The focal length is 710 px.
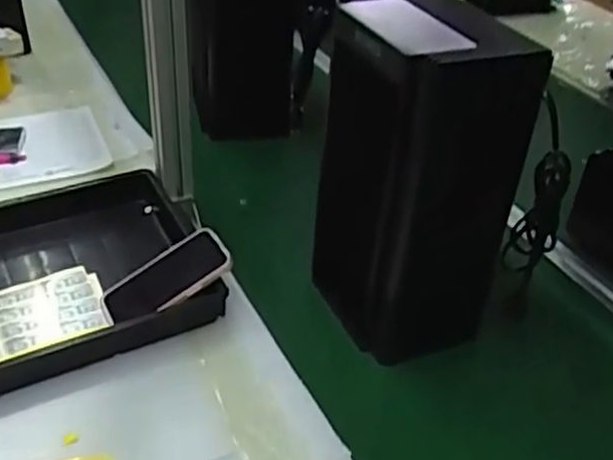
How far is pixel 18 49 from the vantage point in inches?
49.85

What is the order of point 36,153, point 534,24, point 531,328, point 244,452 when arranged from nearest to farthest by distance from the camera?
1. point 244,452
2. point 531,328
3. point 36,153
4. point 534,24

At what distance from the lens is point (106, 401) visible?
71.9 centimetres

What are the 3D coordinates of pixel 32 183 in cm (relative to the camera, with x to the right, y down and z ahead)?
(-39.5, -6.7, 102.6)

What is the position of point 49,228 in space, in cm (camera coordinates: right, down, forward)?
(-33.3, -0.2, 92.4)

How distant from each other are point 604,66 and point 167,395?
1.154 m

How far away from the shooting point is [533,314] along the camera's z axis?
2.530 feet

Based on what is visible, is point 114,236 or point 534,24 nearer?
point 114,236

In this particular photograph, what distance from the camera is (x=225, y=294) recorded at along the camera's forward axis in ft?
2.595

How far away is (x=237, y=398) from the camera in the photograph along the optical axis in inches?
27.92

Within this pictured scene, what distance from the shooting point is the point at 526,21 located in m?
1.697

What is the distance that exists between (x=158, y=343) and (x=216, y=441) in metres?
0.141

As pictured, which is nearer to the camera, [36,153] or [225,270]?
[225,270]

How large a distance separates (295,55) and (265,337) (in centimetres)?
54.9

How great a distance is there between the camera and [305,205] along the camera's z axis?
3.454 ft

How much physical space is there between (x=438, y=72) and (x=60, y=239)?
0.565 meters

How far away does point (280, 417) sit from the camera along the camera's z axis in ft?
2.278

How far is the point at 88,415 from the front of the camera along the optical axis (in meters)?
0.709

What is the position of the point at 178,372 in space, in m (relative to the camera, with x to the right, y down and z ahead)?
(-0.133, 0.148, 0.742)

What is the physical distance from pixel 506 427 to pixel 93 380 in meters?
0.461

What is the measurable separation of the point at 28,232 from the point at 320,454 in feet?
1.627

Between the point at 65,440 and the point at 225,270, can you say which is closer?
the point at 65,440

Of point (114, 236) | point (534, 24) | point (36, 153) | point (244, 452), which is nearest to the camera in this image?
point (244, 452)
